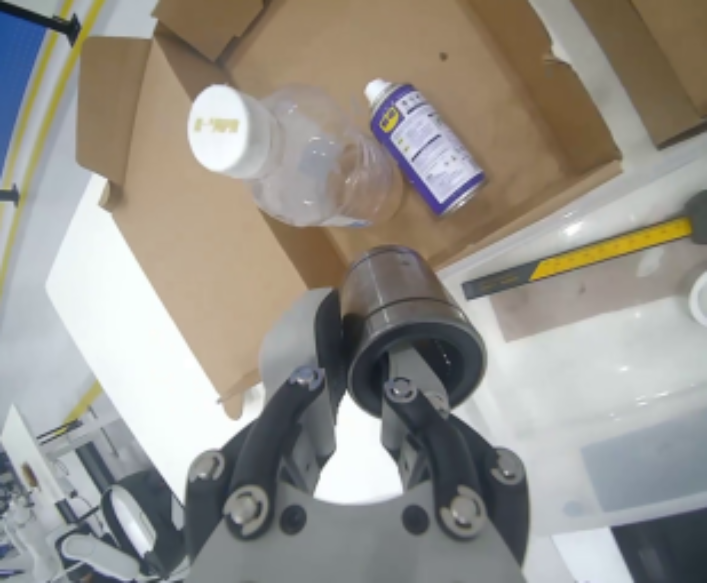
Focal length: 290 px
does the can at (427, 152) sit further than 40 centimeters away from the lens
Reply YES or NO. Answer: NO.
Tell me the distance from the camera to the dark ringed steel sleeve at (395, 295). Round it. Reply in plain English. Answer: 12 centimeters, roughly.
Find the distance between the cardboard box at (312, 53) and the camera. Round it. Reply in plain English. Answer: Roughly 27 centimeters from the viewpoint.
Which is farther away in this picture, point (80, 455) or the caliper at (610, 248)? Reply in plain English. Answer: Point (80, 455) lies farther out.
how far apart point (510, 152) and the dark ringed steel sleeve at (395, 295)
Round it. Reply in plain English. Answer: Roughly 18 centimeters in a straight line.
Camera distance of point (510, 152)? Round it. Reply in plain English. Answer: Maybe 23 centimeters.
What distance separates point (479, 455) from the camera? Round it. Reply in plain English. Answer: I'd say 7 centimeters.
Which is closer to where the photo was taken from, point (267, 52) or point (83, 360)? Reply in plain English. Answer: Point (267, 52) is nearer the lens.
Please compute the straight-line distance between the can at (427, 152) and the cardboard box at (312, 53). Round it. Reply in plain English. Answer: roughly 16 centimeters
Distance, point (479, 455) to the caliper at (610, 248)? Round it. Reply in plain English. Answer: Somewhere around 22 centimeters.
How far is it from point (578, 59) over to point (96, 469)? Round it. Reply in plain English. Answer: I get 378 centimeters.
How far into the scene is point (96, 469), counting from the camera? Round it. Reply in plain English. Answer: Its depth is about 240 centimeters.
